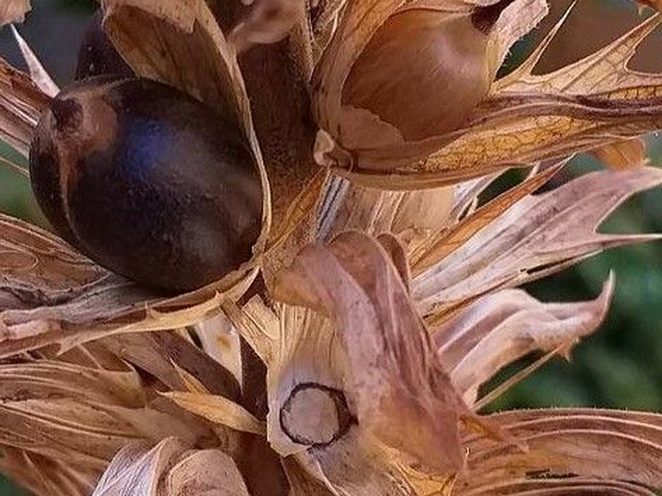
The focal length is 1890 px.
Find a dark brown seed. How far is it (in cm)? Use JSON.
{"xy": [147, 182], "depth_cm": 16.4}
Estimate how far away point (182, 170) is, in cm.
16.4
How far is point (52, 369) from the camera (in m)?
0.19
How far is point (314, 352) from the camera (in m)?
0.18
